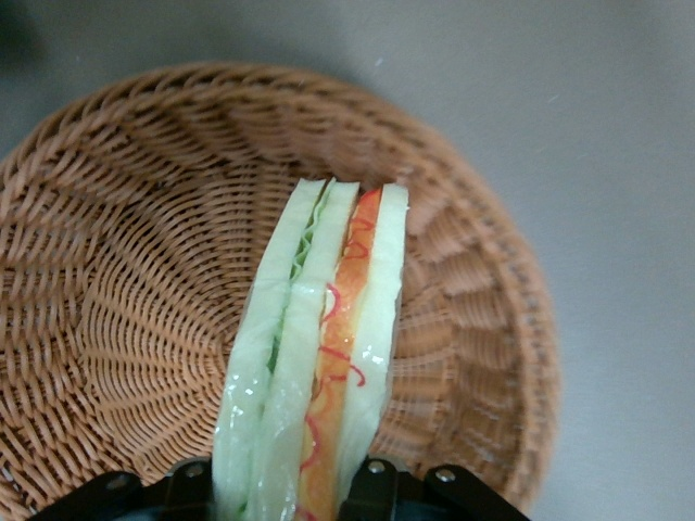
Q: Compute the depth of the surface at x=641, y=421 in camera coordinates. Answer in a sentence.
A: The surface at x=641, y=421 is at a depth of 23.8 centimeters.
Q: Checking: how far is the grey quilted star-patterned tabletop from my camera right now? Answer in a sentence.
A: No grey quilted star-patterned tabletop in view, so I can't say.
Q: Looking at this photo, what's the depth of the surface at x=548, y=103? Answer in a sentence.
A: The z-distance from the camera to the surface at x=548, y=103 is 21.4 centimeters.
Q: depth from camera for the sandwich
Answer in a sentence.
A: The sandwich sits 12.2 centimeters from the camera.
